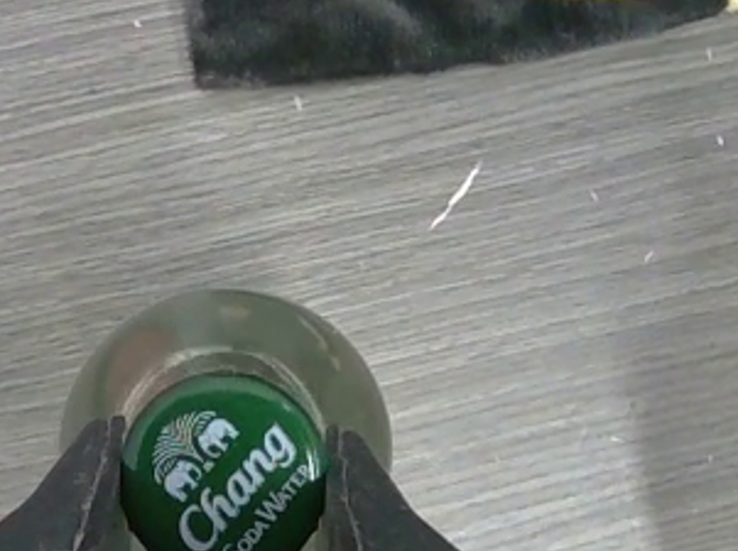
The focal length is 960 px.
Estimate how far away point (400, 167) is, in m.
0.293
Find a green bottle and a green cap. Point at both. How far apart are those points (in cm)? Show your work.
Green bottle: at (229, 383), depth: about 12.2 cm
Green cap: at (224, 459), depth: about 12.1 cm
Gap across the image: about 1.0 cm
Depth gap = 12.2 - 12.1 = 0.1 cm
Total distance = sqrt(gap across the image^2 + depth gap^2) = sqrt(1.0^2 + 0.1^2) = 1.0 cm
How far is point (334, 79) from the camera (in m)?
0.290
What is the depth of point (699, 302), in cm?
29.0
